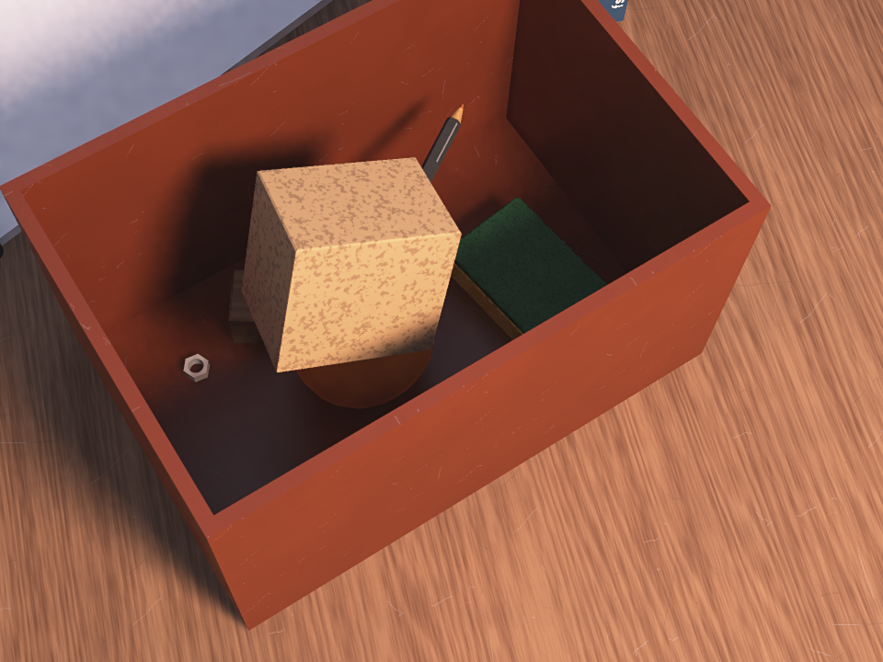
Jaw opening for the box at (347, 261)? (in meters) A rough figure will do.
~0.11m
